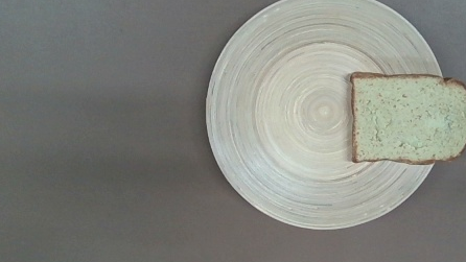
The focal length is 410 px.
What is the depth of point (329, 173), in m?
0.546
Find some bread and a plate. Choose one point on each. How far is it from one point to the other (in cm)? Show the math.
Bread: pixel (413, 119), depth ≈ 49.0 cm
Plate: pixel (278, 114), depth ≈ 53.4 cm
Gap across the image ≈ 16.4 cm
Depth gap = 53.4 - 49.0 = 4.4 cm
Straight-line distance = √(gap across the image² + depth gap²) = √(16.4² + 4.4²) = 17.0 cm
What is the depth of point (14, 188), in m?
0.571
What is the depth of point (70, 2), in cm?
51.3
